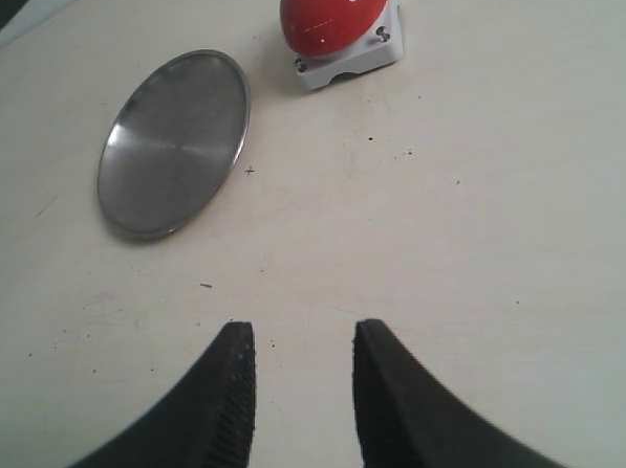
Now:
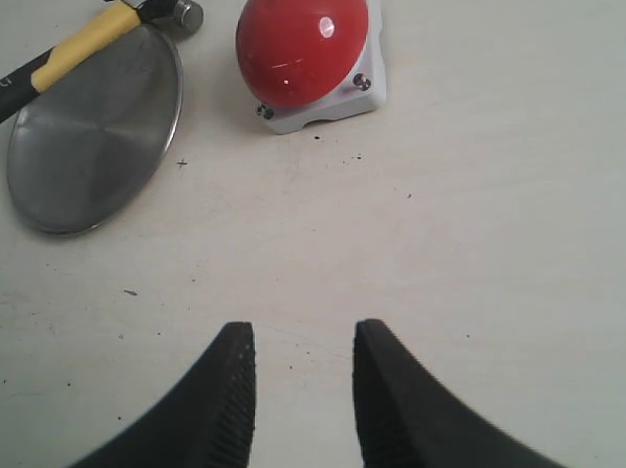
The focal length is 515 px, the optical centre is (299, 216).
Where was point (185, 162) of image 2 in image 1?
[252, 170]
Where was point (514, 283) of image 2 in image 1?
[559, 253]
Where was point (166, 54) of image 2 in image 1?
[234, 80]
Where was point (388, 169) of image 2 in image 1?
[437, 160]
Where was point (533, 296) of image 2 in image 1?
[577, 263]
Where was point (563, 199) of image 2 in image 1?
[602, 174]
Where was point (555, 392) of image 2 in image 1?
[602, 348]
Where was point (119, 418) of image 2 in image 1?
hidden
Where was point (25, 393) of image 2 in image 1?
[113, 380]
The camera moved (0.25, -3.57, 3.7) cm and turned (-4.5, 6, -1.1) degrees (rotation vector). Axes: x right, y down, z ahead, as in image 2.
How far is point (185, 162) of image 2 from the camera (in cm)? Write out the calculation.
Same point in image 1: (252, 170)
Lens distortion: small
Without the rotation = (252, 170) rotated by (4.5, -6, 1.1) degrees = (197, 126)
Disparity in y = 126 - 162 = -36 px
Pixels from centre = 126 - 216 = -90 px
Depth = (focal length * move down - pixels from centre * move ahead) / disparity = (515 * (-3.57) - (-90) * 3.7) / (-36) = (-1838.55 - (-333)) / (-36) = -1505.55 / (-36) = 41.8 cm
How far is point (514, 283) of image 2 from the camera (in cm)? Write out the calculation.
Same point in image 1: (559, 253)
Lens distortion: small
Without the rotation = (559, 253) rotated by (4.5, -6, 1.1) degrees = (494, 216)
Disparity in y = 216 - 283 = -67 px
Pixels from centre = 216 - 216 = 0 px
Depth = (focal length * move down - pixels from centre * move ahead) / disparity = (515 * (-3.57) - 0 * 3.7) / (-67) = (-1838.55 - 0) / (-67) = -1838.55 / (-67) = 27.4 cm
